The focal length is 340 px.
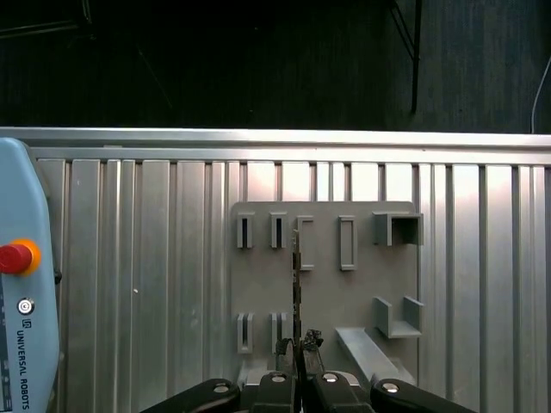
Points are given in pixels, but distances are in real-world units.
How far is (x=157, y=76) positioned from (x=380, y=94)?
80.7 centimetres

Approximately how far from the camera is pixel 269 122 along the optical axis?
1220 millimetres

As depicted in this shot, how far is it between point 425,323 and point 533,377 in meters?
0.14

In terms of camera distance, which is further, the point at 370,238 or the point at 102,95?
the point at 102,95

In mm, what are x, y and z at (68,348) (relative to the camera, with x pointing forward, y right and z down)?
(376, -229, 153)

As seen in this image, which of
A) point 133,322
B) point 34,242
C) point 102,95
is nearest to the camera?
point 34,242

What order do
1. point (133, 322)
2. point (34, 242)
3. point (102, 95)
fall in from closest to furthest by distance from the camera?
1. point (34, 242)
2. point (133, 322)
3. point (102, 95)

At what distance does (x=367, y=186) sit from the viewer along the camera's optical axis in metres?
0.39

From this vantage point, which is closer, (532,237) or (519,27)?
(532,237)

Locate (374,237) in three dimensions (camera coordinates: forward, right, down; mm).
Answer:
(381, 111, 30)

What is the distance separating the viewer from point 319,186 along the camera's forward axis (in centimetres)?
38.7

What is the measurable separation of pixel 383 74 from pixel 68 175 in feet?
3.80

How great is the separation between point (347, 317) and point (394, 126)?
1.02 metres

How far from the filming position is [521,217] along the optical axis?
1.286 ft

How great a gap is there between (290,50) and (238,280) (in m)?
1.09

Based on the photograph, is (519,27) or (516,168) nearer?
(516,168)

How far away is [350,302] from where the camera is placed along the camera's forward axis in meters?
0.38

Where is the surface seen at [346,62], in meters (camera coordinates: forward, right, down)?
(1.237, 0.263, -0.542)

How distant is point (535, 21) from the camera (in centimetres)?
128.5

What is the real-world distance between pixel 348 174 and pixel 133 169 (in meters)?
0.24

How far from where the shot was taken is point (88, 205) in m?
0.38

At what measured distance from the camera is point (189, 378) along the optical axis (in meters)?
0.38

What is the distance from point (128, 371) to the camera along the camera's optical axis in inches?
14.82
